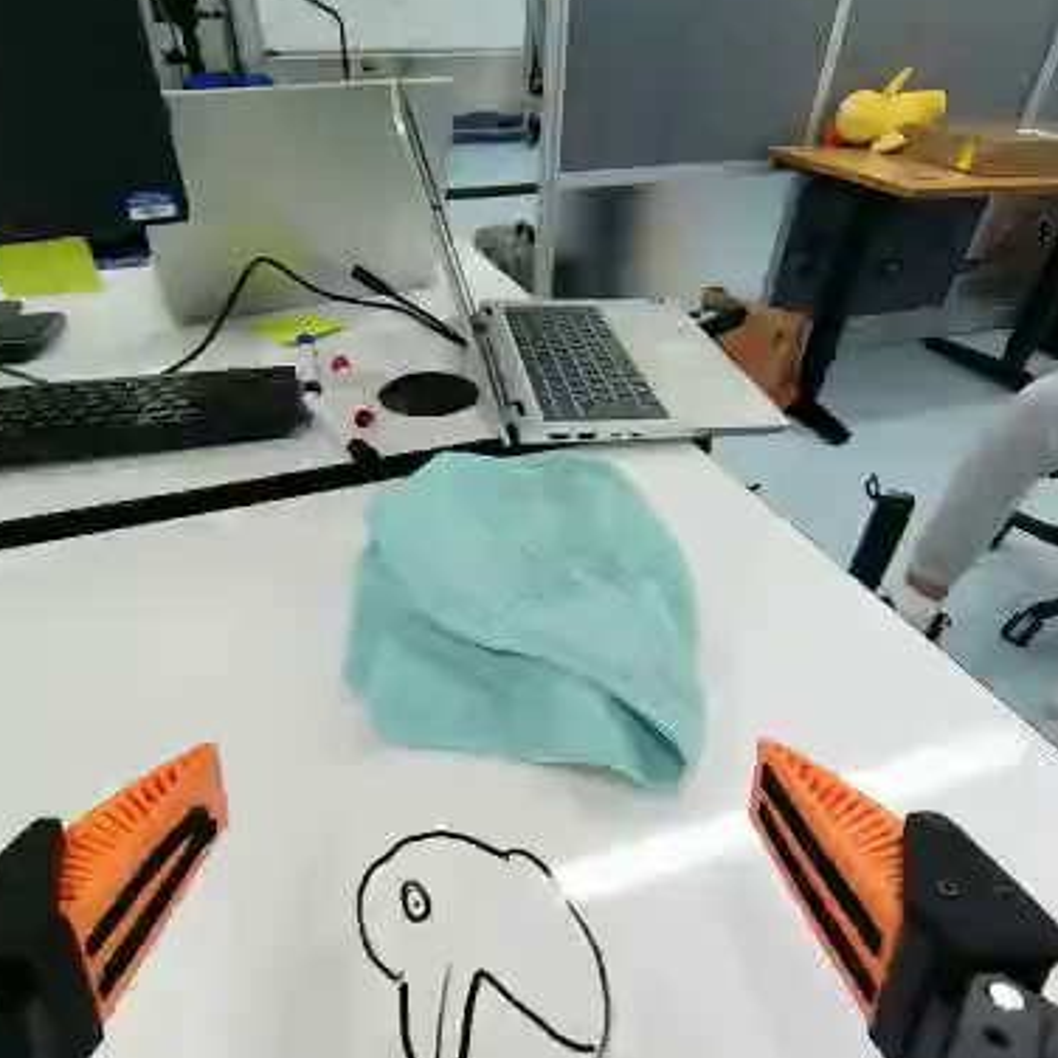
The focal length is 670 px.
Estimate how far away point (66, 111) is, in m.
0.450
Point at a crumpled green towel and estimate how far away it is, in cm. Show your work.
Position in the image: (524, 617)
Edges: (354, 577), (695, 636)
Apparent span = √((695 − 354)² + (636 − 577)²) = 346 px
Physical span ≈ 19.3 cm
Depth = focal length × physical span ÷ apparent span = 670 × 19.3 ÷ 346 = 37.4 cm
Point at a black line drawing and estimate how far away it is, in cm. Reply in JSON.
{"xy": [479, 980], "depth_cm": 24.8}
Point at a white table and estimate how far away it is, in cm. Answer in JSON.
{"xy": [119, 642], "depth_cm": 38.0}
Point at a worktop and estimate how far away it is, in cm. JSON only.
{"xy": [175, 654], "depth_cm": 37.4}
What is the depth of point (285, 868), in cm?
28.1
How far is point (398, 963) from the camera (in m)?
0.252
